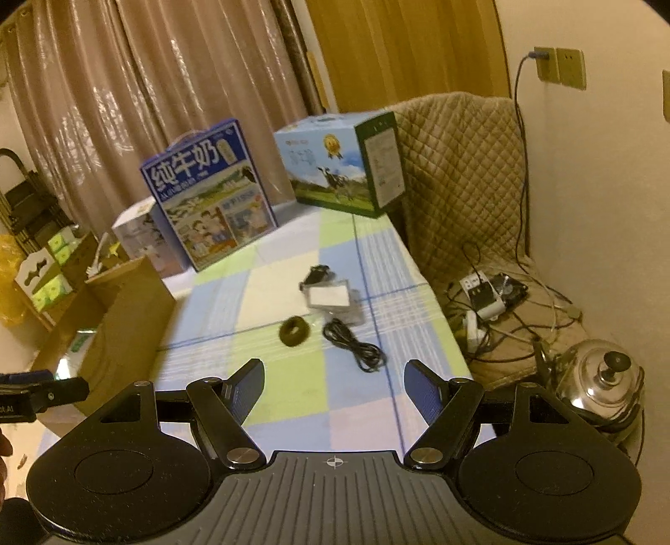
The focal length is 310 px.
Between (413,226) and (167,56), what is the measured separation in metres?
1.490

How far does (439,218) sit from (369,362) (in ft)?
1.856

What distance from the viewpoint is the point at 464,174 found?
0.738 m

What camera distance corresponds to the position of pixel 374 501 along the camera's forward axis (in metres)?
0.045

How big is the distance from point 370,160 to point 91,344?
566 millimetres

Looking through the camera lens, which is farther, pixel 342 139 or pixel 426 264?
pixel 426 264

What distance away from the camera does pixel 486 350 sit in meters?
0.671

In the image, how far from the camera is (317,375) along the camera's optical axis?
38.2cm

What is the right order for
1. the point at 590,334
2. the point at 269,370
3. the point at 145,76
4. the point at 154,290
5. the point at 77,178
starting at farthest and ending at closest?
the point at 77,178
the point at 145,76
the point at 590,334
the point at 154,290
the point at 269,370

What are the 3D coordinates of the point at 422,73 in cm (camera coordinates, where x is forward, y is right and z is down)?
(62.4, 21.8, -54.0)

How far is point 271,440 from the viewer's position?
32.4cm

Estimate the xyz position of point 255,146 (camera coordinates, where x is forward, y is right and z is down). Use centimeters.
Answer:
(146.3, -40.8, -74.1)

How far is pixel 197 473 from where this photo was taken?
0.158 ft

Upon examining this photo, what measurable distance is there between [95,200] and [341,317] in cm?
192.9

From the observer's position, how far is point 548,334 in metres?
0.644

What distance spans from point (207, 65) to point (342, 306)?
4.944 ft

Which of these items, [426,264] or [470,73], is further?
[426,264]

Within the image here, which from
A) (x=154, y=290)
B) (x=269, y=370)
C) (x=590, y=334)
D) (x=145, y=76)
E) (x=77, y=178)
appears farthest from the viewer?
(x=77, y=178)

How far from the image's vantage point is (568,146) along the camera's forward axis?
0.522 metres

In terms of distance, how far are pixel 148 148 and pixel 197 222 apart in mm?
1244

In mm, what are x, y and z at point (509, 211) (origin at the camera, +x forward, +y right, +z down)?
(790, 506, -226)

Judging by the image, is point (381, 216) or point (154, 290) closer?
point (154, 290)

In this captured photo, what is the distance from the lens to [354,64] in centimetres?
60.9
